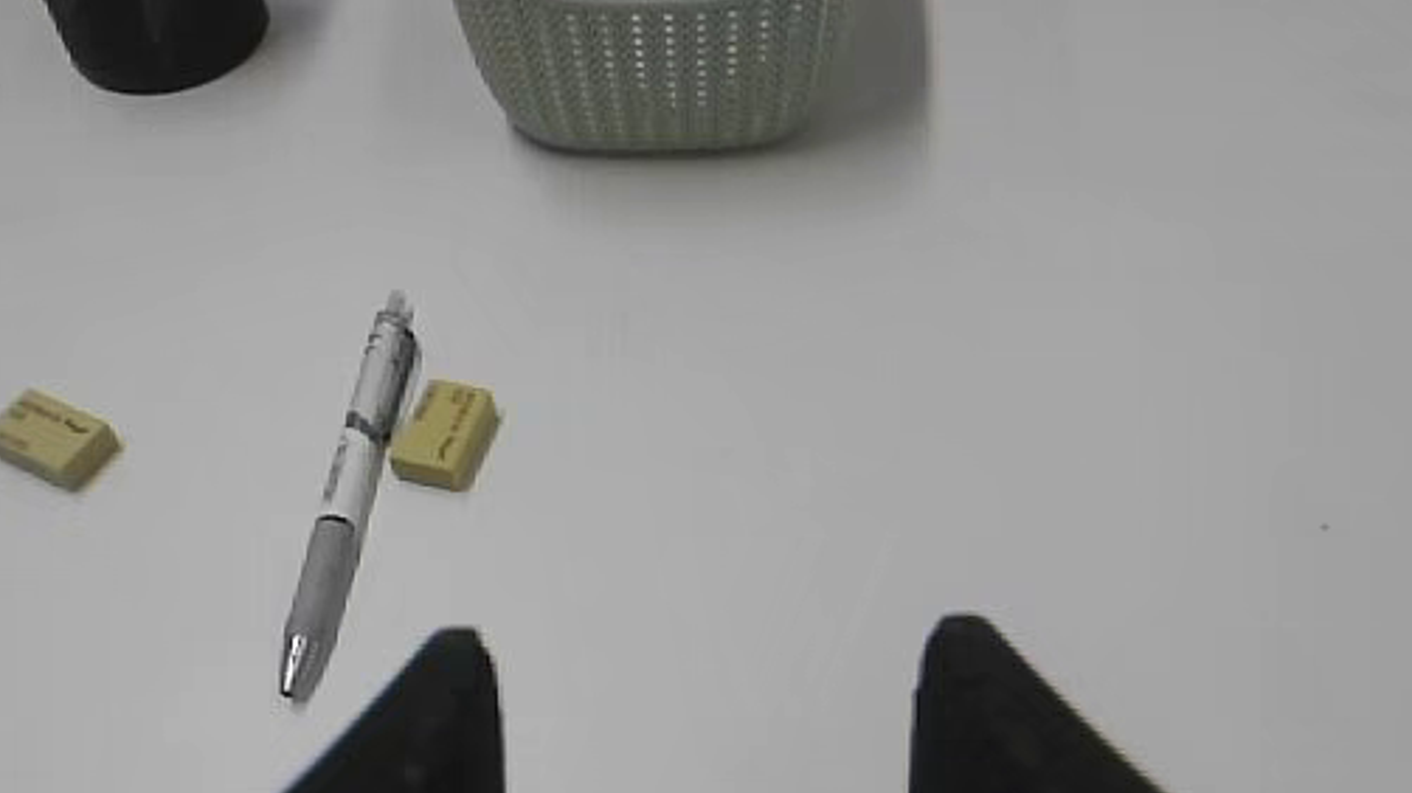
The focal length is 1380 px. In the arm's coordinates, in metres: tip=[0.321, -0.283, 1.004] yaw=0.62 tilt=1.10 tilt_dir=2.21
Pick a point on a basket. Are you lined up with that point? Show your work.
Basket: pixel (648, 54)
Spot straight below the gripper: below the image
Offset right in the image ≈ -0.021 m
Offset up in the image ≈ 0.325 m
Image right, in the arm's axes = (cos(yaw), sin(yaw)) = (cos(0.62), sin(0.62)) = (0.814, 0.581)
Image up, in the arm's axes = (-sin(yaw), cos(yaw)) = (-0.581, 0.814)
Move = offset right × image right + offset up × image up = -0.021 × (0.814, 0.581) + 0.325 × (-0.581, 0.814) = (-0.206, 0.252) m
New position = tip + move = (0.321, -0.283) + (-0.206, 0.252) = (0.115, -0.031) m
Distance to move = √((-0.206)² + 0.252²) = 0.325 m
Lined up (within 0.02 m)? 0.325 ≥ 0.02, so no
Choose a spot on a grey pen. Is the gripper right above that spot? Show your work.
Grey pen: pixel (392, 352)
Spot straight below the gripper: below the image
Offset right in the image ≈ -0.103 m
Offset up in the image ≈ 0.237 m
Image right, in the arm's axes = (cos(yaw), sin(yaw)) = (cos(0.62), sin(0.62)) = (0.814, 0.581)
Image up, in the arm's axes = (-sin(yaw), cos(yaw)) = (-0.581, 0.814)
Move = offset right × image right + offset up × image up = -0.103 × (0.814, 0.581) + 0.237 × (-0.581, 0.814) = (-0.222, 0.133) m
New position = tip + move = (0.321, -0.283) + (-0.222, 0.133) = (0.099, -0.150) m
Distance to move = √((-0.222)² + 0.133²) = 0.259 m
Lined up (within 0.02 m)? 0.259 ≥ 0.02, so no
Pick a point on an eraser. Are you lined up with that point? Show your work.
Eraser: pixel (49, 437)
Spot straight below the gripper: below the image
Offset right in the image ≈ -0.199 m
Offset up in the image ≈ 0.206 m
Image right, in the arm's axes = (cos(yaw), sin(yaw)) = (cos(0.62), sin(0.62)) = (0.814, 0.581)
Image up, in the arm's axes = (-sin(yaw), cos(yaw)) = (-0.581, 0.814)
Move = offset right × image right + offset up × image up = -0.199 × (0.814, 0.581) + 0.206 × (-0.581, 0.814) = (-0.282, 0.052) m
New position = tip + move = (0.321, -0.283) + (-0.282, 0.052) = (0.039, -0.231) m
Distance to move = √((-0.282)² + 0.052²) = 0.287 m
Lined up (within 0.02 m)? 0.287 ≥ 0.02, so no
